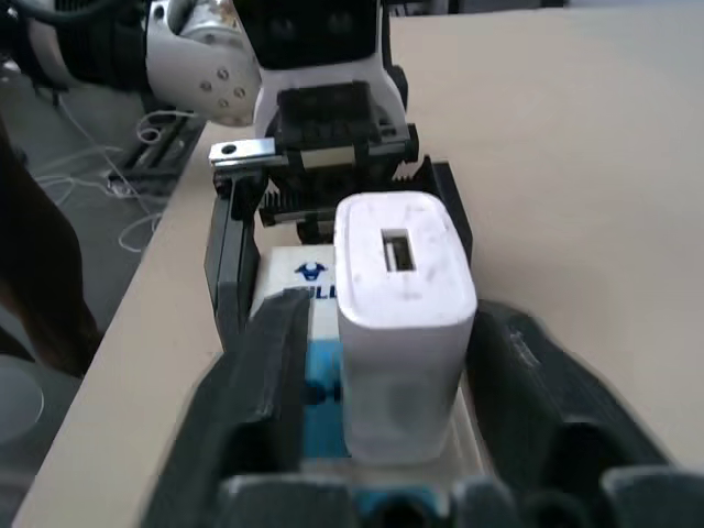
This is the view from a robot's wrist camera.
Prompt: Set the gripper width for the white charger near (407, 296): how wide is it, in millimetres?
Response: 23 millimetres

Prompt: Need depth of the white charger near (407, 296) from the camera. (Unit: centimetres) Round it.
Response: 8 centimetres

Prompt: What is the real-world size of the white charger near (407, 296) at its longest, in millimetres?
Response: 63 millimetres

